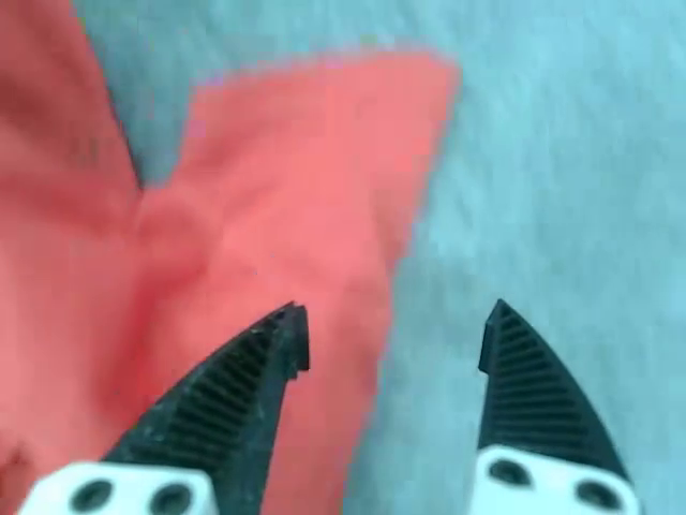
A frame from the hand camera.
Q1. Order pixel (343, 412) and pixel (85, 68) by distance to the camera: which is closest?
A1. Between pixel (85, 68) and pixel (343, 412), the nearer to the camera turns out to be pixel (85, 68).

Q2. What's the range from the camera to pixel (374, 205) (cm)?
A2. Measured from the camera, pixel (374, 205) is 18.4 centimetres away.

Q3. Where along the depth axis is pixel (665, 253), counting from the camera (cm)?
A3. Pixel (665, 253) lies at roughly 20.9 centimetres from the camera.

